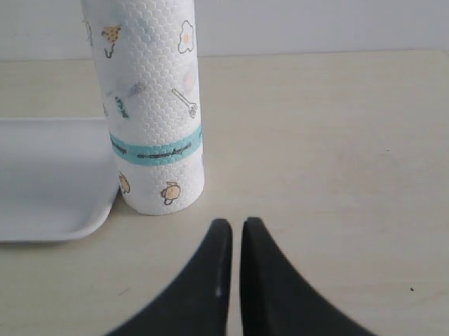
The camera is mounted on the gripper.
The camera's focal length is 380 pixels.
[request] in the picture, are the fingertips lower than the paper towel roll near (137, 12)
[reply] yes
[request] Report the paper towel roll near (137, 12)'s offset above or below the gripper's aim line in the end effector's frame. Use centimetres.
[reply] 6.3 centimetres up
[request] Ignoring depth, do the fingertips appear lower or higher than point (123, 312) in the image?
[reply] higher
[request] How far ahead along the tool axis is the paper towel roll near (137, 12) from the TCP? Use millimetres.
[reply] 177 millimetres
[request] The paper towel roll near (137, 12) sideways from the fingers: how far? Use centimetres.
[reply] 6.7 centimetres left
